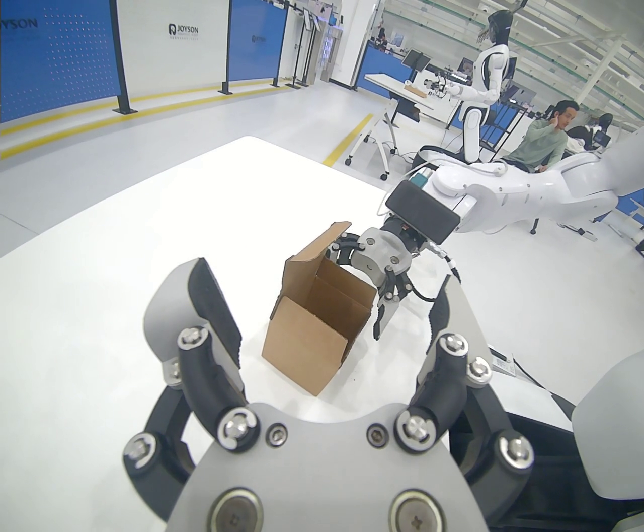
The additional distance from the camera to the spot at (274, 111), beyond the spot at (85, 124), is 1.35 metres.
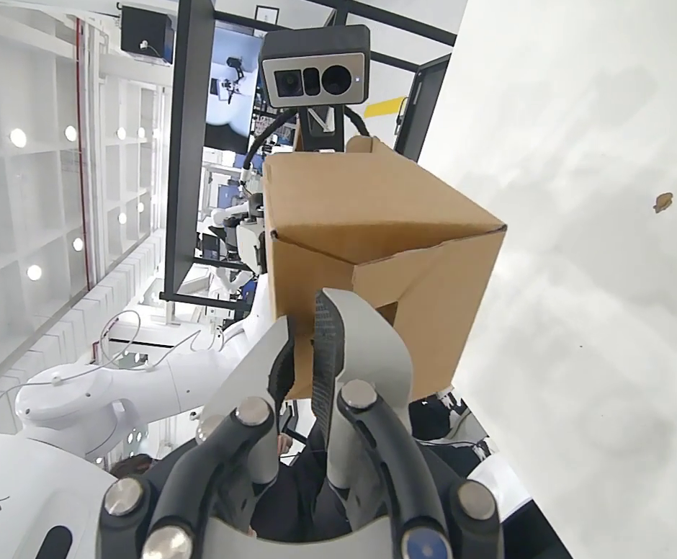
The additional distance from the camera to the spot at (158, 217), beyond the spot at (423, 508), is 5.92 metres.
